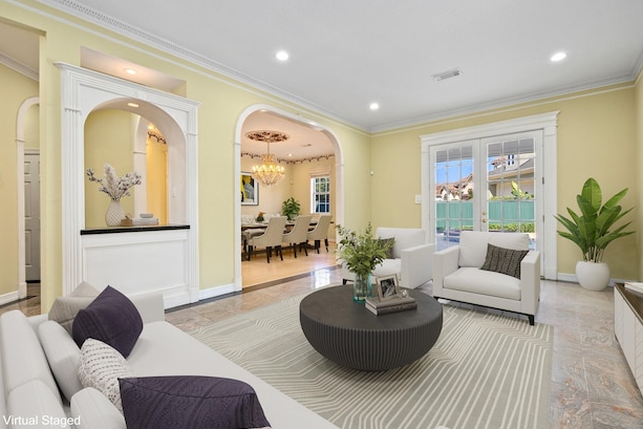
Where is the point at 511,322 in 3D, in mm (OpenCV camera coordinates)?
(1885, 1072, 2940)

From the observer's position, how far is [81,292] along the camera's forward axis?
171cm

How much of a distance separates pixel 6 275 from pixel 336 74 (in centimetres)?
492

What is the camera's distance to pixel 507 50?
3.45 m

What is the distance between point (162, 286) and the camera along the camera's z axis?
3.39 m

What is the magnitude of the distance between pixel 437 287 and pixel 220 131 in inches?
132

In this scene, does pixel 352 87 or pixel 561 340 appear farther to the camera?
pixel 352 87

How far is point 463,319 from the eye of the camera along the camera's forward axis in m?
3.02

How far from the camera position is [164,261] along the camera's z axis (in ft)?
11.2

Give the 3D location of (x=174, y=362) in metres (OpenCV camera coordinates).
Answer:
(-0.72, 0.73, 1.46)

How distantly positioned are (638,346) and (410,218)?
14.4 ft

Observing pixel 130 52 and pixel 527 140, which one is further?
pixel 527 140

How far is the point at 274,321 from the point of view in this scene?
3.02 meters

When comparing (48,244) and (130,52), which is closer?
(48,244)

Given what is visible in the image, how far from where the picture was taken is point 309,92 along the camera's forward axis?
4.74 meters

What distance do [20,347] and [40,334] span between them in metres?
0.28

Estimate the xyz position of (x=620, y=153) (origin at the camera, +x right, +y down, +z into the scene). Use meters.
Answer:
(4.18, -0.85, 4.14)

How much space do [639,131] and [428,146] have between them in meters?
2.88

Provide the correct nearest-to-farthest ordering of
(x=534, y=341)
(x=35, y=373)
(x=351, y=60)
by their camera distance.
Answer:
(x=35, y=373)
(x=534, y=341)
(x=351, y=60)

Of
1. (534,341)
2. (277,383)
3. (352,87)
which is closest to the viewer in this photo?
(277,383)

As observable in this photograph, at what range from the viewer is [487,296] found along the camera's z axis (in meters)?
3.08

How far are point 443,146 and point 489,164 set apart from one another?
901mm

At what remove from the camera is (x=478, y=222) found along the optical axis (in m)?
5.28
